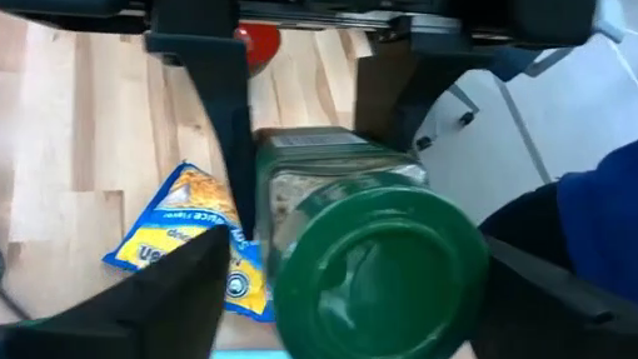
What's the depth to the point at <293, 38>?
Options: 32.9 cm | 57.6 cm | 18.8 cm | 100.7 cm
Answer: 57.6 cm
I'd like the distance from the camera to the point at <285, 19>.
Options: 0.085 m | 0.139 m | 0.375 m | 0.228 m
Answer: 0.139 m
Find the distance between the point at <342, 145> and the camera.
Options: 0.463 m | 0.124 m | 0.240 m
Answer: 0.124 m
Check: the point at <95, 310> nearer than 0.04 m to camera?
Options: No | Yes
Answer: No
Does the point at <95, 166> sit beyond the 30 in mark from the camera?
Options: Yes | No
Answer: No
